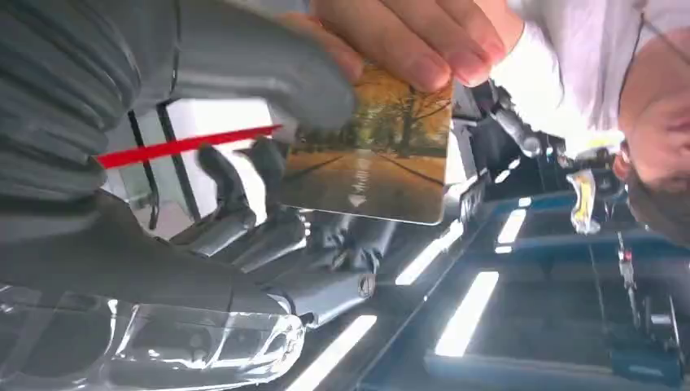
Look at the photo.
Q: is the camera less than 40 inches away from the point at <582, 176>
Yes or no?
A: No
